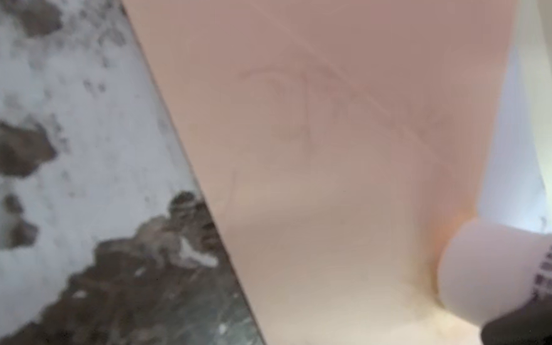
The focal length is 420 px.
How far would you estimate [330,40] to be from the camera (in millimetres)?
96

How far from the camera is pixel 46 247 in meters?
0.074

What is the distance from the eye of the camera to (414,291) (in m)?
0.102

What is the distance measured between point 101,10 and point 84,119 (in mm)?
17

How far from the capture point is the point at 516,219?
0.389 ft

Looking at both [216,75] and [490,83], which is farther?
[490,83]

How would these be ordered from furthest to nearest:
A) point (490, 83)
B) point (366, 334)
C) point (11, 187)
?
point (490, 83) → point (366, 334) → point (11, 187)

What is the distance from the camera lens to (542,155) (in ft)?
0.412

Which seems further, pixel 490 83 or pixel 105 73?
pixel 490 83

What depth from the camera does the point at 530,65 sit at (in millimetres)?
125

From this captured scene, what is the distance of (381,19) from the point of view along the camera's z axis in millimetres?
102

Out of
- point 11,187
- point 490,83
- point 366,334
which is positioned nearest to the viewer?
point 11,187

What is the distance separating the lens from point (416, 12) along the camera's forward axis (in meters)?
0.106

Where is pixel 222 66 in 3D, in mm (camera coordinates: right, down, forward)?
(-9, -19, 86)

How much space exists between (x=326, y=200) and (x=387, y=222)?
0.058 ft

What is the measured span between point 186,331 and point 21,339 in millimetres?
24

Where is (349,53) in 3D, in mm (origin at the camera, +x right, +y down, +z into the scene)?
(17, -26, 97)

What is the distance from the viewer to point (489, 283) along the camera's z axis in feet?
0.261

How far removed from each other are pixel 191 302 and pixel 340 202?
0.120 feet

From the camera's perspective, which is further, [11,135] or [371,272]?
[371,272]

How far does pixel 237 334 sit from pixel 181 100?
4.3 centimetres

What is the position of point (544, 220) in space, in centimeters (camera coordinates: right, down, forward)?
(8.9, 1.5, 12.5)
